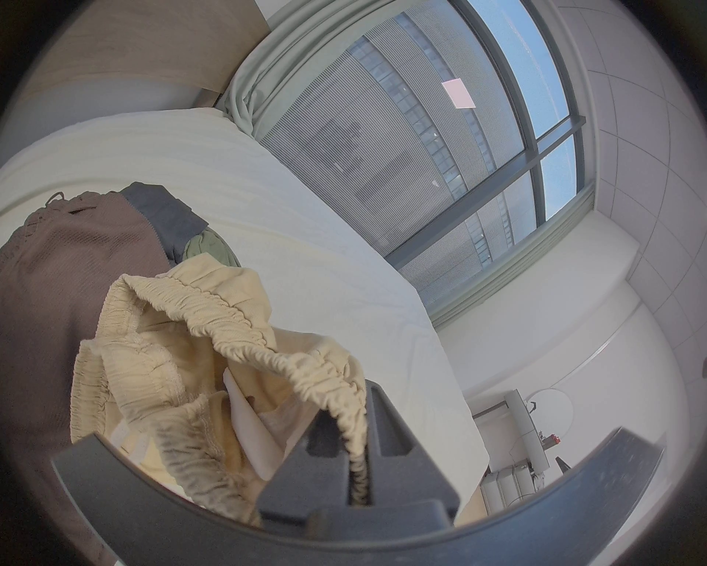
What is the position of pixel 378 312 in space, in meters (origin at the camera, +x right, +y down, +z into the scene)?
(0.095, 0.107, 0.693)

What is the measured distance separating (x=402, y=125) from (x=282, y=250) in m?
1.135

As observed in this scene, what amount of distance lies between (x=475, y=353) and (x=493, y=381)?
431mm

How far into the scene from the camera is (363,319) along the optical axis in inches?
22.63

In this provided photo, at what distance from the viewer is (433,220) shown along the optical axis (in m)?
1.447

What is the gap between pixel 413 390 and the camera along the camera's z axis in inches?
21.45

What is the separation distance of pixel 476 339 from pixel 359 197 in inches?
74.20

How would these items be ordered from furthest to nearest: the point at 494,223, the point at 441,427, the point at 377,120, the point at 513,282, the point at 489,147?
the point at 513,282
the point at 494,223
the point at 489,147
the point at 377,120
the point at 441,427

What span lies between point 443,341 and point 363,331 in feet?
6.260

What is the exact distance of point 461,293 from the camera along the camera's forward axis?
5.742 ft

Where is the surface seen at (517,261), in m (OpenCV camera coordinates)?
(1.667, -0.226, 1.555)

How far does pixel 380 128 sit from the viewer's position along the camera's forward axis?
956mm

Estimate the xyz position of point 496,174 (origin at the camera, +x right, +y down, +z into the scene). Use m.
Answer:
(1.173, -0.887, 1.190)

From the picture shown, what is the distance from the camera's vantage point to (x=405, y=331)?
80.6 centimetres

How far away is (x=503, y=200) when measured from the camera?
50.97 inches

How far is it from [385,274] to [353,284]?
0.506 meters

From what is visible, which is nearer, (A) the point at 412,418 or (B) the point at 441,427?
(A) the point at 412,418

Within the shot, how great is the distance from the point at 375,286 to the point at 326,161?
2.762ft

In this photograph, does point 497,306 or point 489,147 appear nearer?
point 489,147

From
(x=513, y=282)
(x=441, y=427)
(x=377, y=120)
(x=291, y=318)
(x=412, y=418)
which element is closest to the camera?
(x=291, y=318)

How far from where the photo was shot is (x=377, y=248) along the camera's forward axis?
1576 millimetres

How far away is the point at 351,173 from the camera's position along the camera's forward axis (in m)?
1.137
